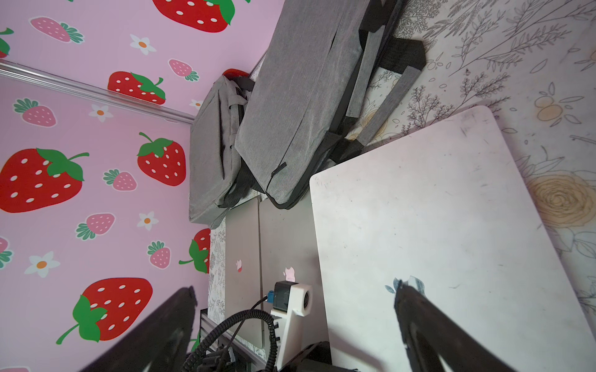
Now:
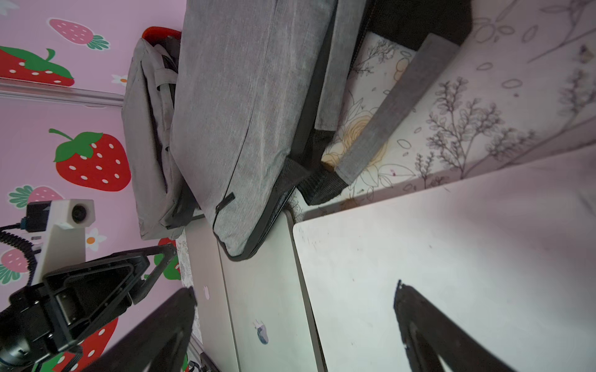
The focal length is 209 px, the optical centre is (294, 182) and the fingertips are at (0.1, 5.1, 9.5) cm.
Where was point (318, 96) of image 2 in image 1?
[349, 97]
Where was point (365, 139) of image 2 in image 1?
[374, 119]
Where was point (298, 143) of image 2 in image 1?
[334, 124]
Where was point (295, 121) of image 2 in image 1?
[334, 110]
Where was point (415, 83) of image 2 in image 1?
[401, 88]
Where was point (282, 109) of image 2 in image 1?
[326, 104]
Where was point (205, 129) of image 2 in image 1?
[269, 126]
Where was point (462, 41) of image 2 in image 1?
[422, 69]
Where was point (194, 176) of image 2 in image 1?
[255, 158]
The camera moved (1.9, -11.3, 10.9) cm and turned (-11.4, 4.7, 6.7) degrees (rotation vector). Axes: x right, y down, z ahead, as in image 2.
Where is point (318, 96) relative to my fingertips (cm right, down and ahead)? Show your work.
In image 1: (349, 97)
Lens distortion: small, but non-square pixels can throw off triangulation
Depth ≈ 16.5 cm
Right of the camera ≈ 1.9 cm
Down from the camera ≈ -6.3 cm
From the fingertips = (right, down, depth) − fingertips = (1.9, -6.3, 16.5) − (0.1, 5.1, 9.5) = (1.8, -11.4, 7.0) cm
Is that point where the fingertips would close? no
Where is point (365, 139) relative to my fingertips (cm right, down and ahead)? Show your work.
In image 1: (374, 119)
Lens distortion: small, but non-square pixels can throw off triangulation
Depth ≈ 15.6 cm
Right of the camera ≈ 5.3 cm
Down from the camera ≈ -3.0 cm
From the fingertips = (right, down, depth) − fingertips = (5.3, -3.0, 15.6) − (0.1, 5.1, 9.5) = (5.2, -8.1, 6.1) cm
Is that point where the fingertips would close? no
